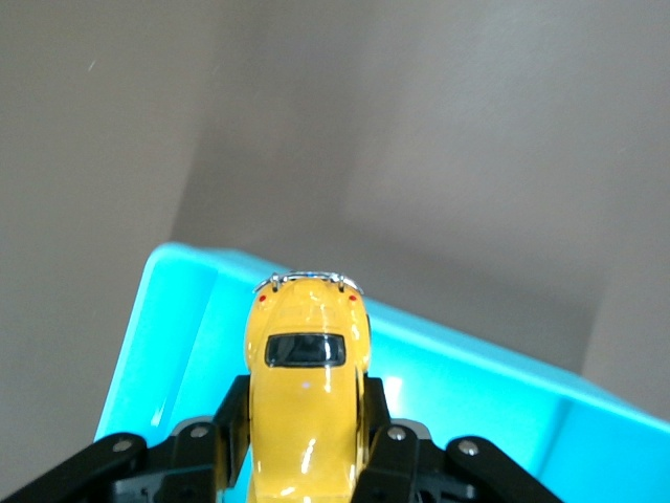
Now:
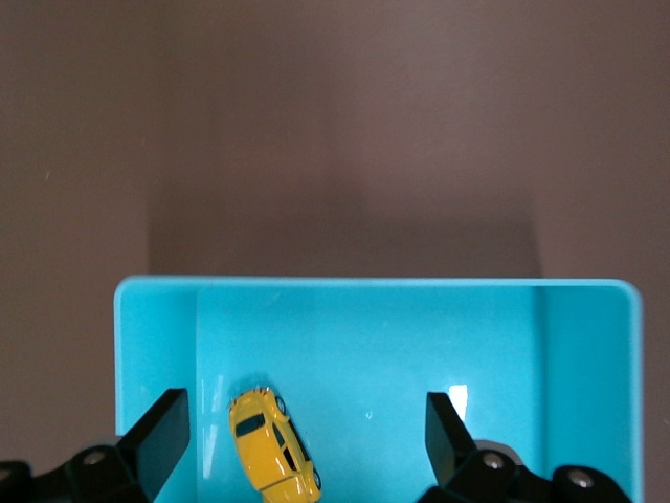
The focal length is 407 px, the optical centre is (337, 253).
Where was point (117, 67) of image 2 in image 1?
out of view
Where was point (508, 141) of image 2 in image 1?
[613, 222]
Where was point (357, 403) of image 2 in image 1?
hidden
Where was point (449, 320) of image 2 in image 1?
[476, 376]
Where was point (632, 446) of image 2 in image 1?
out of view
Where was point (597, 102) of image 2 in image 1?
out of view
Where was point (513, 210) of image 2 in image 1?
[586, 293]
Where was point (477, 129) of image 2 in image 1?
[588, 196]
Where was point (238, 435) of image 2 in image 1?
hidden
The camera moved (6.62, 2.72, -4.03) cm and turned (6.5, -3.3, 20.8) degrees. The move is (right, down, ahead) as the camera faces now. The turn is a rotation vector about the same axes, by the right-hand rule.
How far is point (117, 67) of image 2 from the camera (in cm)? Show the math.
Match in image 1: out of view, so can't triangulate
Estimated depth: about 36.1 cm
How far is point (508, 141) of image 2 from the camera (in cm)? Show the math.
Match in image 1: (613, 222)
Lens distortion: small
Without the rotation = (613, 222) rotated by (-6.5, 3.3, -20.8) degrees = (621, 164)
Parallax in x = 621 - 508 = 113 px
Pixels from centre = 621 - 337 = 284 px
Depth = (focal length * move right - pixels from centre * move ahead) / parallax = (407 * 6.62 - 284 * (-4.03)) / 113 = (2694.34 - (-1144.52)) / 113 = 3838.86 / 113 = 34.0 cm
